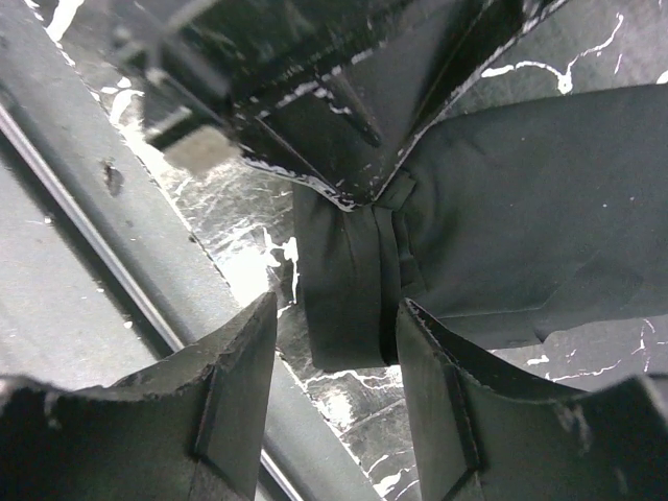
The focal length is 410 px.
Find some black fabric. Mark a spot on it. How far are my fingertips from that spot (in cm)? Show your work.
Where the fingertips would meet: pixel (333, 308), depth ≈ 14.9 cm
Black fabric: pixel (527, 234), depth ≈ 15.5 cm
Forward = object depth - fingertip depth = 15.5 - 14.9 = 0.6 cm
Right of the fingertips ≈ 7.4 cm
Down from the fingertips ≈ -2.7 cm
Distance = √(forward² + right² + down²) = √(0.6² + 7.4² + (-2.7)²) = 7.9 cm
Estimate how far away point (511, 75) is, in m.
0.147
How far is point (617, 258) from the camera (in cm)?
15.7
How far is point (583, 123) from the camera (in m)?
0.149
